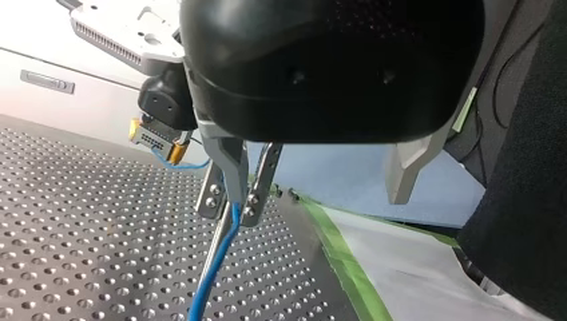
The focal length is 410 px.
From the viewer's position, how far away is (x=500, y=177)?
2.371 ft

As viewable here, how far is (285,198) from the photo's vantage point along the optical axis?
648 millimetres

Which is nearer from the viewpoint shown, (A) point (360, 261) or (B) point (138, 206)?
(B) point (138, 206)

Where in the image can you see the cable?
[215,268]

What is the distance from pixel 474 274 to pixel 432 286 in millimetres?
221

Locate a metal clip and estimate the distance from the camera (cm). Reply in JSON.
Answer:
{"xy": [258, 191], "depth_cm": 20.0}

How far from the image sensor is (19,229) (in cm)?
32.2

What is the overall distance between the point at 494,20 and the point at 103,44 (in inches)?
40.64

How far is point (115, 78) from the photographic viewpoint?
1.01 m

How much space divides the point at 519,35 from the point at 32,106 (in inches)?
47.29

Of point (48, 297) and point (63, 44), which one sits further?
point (63, 44)

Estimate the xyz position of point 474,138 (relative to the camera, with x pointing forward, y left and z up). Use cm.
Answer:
(107.5, -49.0, 9.2)

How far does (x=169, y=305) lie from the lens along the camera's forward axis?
0.29 meters

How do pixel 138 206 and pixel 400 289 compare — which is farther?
pixel 400 289

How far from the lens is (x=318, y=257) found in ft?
1.53

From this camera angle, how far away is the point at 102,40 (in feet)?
1.11

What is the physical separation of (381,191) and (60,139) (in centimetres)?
58.8

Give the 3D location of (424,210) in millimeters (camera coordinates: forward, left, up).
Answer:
(824, -276, -76)

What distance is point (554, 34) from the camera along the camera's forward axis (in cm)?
67.4
